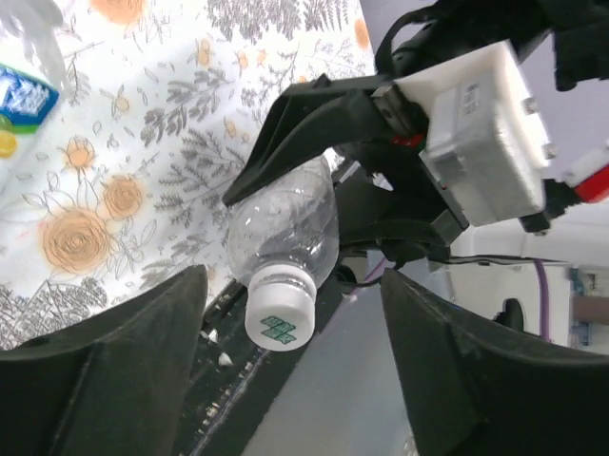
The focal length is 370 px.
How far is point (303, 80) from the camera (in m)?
0.417
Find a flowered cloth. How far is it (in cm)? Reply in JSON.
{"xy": [110, 208], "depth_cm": 25.0}
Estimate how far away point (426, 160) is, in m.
0.123
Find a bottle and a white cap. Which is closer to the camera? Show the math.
Bottle: at (282, 246), depth ~ 17.6 cm
White cap: at (280, 311), depth ~ 15.0 cm
Compare the depths: 15.0 < 17.6
Closer: white cap
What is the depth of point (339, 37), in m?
0.475
